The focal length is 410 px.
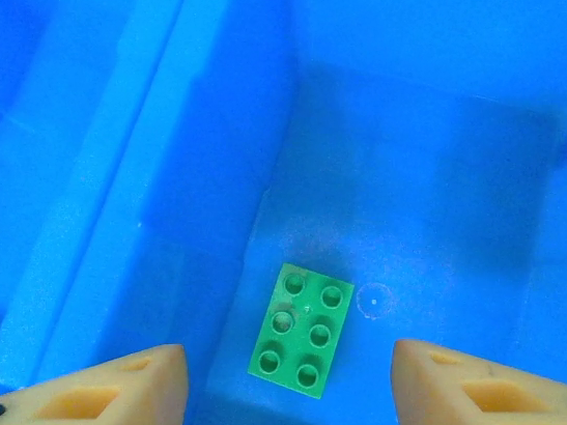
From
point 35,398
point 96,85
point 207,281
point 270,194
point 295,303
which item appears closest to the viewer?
point 35,398

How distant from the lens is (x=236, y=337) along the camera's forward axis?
0.184 meters

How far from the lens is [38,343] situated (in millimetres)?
89

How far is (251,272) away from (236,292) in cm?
1.2

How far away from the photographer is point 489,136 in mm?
193

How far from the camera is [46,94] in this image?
0.220m

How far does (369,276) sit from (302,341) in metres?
0.043

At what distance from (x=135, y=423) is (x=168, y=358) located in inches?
0.71

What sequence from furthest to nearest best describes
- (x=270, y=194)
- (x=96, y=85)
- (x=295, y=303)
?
1. (x=96, y=85)
2. (x=270, y=194)
3. (x=295, y=303)

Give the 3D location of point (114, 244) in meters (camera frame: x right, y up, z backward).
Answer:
(-0.039, -0.007, -0.094)

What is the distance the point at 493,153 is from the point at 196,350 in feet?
0.527

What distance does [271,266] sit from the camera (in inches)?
7.42

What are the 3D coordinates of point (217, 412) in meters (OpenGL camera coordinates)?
(-0.029, -0.089, -0.180)

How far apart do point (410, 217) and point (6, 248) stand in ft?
0.662

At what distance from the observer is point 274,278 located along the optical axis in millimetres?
187

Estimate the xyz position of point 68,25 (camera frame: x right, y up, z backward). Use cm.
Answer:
(-11.9, 10.4, -22.1)

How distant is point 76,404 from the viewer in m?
0.072

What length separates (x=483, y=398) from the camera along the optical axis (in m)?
0.071

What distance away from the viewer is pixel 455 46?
0.556ft

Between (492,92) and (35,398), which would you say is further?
(492,92)

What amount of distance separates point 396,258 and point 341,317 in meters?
0.040

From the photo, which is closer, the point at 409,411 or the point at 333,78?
the point at 409,411

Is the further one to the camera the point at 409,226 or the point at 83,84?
the point at 83,84
